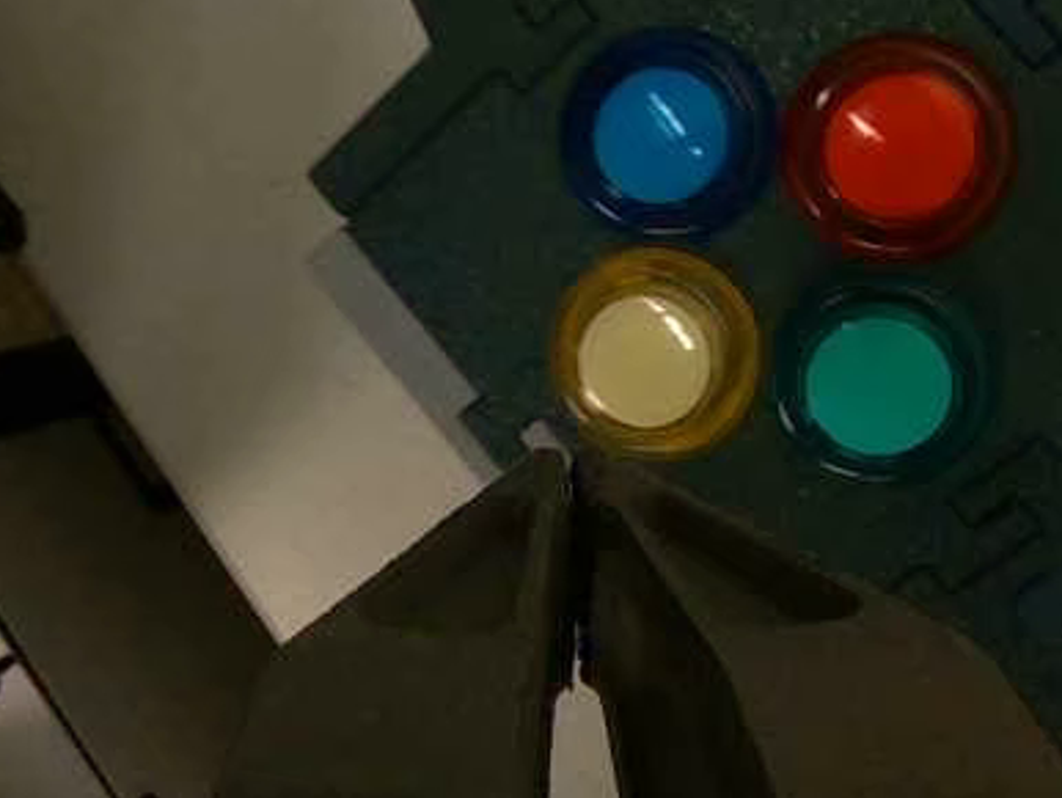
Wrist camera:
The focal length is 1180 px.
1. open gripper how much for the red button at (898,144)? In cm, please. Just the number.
3.2
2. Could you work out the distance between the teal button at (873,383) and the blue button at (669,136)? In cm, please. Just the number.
4.6
